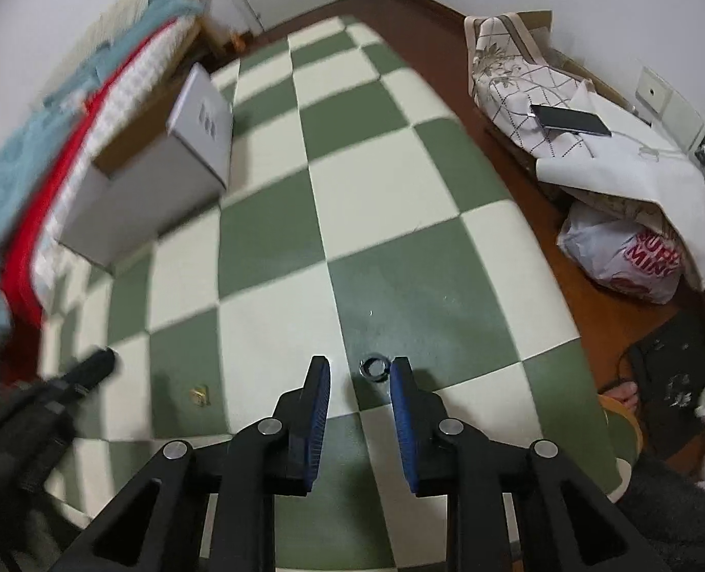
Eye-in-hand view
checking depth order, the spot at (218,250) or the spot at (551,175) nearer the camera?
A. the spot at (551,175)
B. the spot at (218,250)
B. the spot at (218,250)
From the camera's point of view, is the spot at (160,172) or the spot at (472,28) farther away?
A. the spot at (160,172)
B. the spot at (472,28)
B. the spot at (472,28)
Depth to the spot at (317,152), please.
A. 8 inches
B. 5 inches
A. 8 inches
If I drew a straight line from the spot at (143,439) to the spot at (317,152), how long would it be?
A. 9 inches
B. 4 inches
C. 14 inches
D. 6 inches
A. 9 inches
